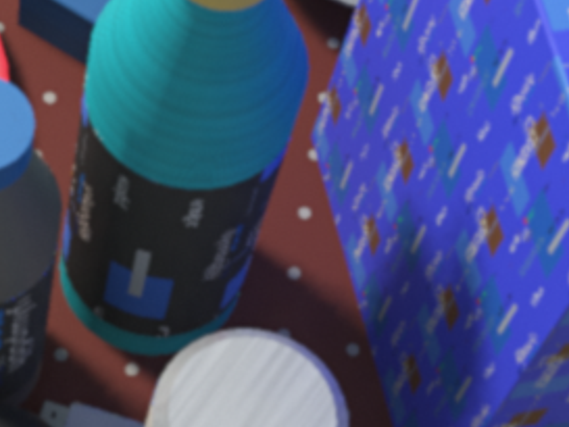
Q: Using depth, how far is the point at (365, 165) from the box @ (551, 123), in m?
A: My estimate is 0.164 m.
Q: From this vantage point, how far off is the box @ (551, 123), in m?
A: That's 0.512 m.
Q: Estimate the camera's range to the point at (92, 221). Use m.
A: I'd estimate 0.620 m.
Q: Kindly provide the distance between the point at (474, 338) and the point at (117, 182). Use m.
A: Around 0.114 m, point to point.
